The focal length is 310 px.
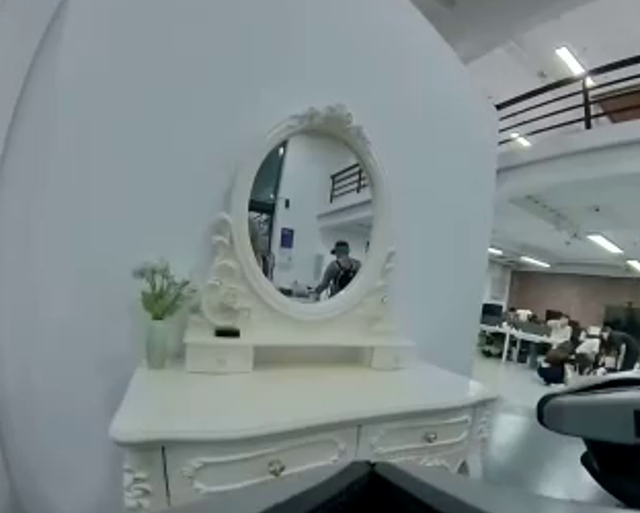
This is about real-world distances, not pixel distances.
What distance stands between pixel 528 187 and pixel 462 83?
8.679 feet

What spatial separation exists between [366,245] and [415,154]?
0.46 metres

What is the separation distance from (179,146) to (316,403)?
847mm

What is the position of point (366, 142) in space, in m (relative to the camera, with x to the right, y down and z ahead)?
(0.157, -0.413, 1.099)

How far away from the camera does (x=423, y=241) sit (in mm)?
1267

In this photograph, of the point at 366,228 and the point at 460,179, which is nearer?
the point at 366,228

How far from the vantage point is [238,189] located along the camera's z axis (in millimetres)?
938

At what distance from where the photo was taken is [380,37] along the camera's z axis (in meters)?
1.22

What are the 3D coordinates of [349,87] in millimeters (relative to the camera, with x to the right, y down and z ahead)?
(99, -662, 1163)

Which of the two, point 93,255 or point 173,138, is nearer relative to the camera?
point 93,255

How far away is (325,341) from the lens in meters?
0.94

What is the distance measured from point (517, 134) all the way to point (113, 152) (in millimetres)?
4104

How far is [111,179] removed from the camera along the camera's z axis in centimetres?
86.3

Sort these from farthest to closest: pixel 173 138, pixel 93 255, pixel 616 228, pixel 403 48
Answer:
1. pixel 616 228
2. pixel 403 48
3. pixel 173 138
4. pixel 93 255

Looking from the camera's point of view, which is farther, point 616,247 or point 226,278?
point 616,247

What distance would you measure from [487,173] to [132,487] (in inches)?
70.70

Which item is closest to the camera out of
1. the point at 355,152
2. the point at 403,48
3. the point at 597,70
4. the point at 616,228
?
the point at 355,152

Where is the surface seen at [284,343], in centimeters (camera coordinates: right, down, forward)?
(-10.6, 24.5, 86.1)

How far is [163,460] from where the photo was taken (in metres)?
0.48

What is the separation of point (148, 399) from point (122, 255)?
462 mm

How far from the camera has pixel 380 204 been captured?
1147 millimetres

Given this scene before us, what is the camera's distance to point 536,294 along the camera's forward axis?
203.94 inches

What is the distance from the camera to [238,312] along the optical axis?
936mm
